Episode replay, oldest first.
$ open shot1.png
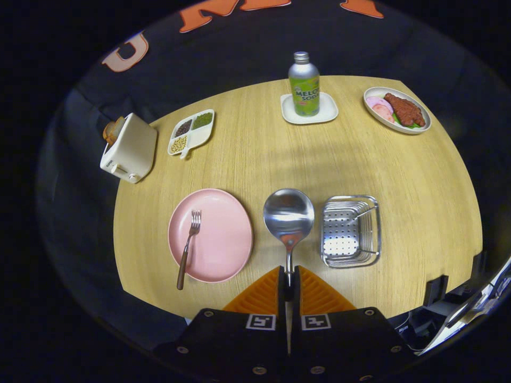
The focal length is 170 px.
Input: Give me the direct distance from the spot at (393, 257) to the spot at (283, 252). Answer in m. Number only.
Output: 0.215
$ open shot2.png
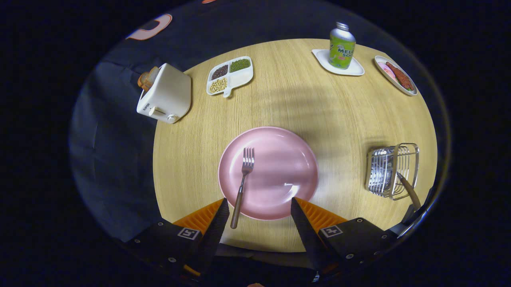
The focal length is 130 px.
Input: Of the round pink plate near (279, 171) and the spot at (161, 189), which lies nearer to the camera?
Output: round pink plate near (279, 171)
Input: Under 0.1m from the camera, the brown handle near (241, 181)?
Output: no
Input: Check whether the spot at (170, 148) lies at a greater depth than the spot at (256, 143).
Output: yes
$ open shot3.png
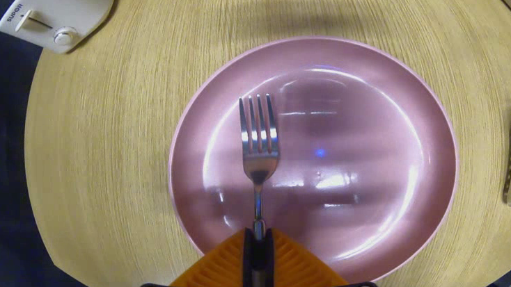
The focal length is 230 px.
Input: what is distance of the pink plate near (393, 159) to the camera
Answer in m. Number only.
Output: 0.152
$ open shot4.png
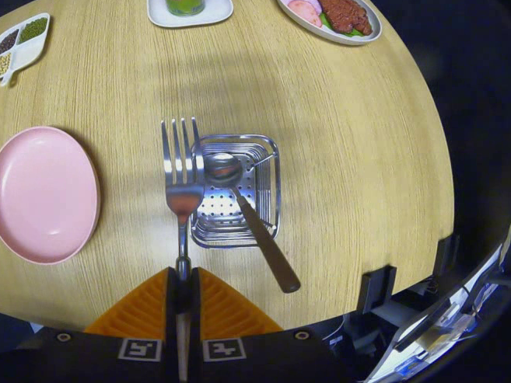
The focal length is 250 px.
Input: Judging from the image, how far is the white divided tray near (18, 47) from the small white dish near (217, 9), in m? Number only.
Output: 0.373
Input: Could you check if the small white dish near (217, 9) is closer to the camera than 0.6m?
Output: yes
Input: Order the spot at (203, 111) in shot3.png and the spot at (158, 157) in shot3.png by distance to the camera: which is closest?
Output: spot at (203, 111) in shot3.png
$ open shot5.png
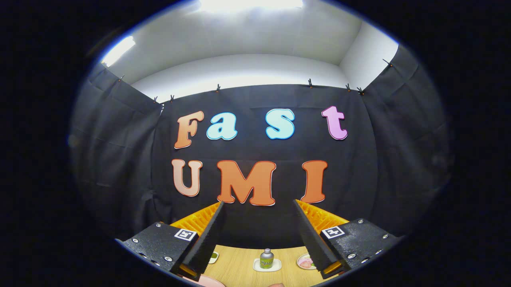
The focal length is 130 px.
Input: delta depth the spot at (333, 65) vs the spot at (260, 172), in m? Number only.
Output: 0.536
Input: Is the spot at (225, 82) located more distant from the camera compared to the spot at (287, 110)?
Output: yes
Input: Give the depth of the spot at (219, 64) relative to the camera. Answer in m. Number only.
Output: 1.251
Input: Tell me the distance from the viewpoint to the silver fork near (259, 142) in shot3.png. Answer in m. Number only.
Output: 0.165
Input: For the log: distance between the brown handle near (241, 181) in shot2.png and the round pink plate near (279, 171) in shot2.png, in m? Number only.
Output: 0.085
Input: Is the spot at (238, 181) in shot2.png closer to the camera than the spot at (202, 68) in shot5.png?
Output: yes
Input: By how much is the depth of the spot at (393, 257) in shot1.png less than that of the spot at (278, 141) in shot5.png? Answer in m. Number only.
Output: 0.518
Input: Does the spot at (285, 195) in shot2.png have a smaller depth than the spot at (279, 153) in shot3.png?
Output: no
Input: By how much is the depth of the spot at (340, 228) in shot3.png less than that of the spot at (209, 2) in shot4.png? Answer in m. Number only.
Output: 0.139
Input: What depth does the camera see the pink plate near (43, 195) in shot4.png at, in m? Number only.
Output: 0.261
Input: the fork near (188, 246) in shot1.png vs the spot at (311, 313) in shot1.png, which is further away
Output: fork near (188, 246) in shot1.png
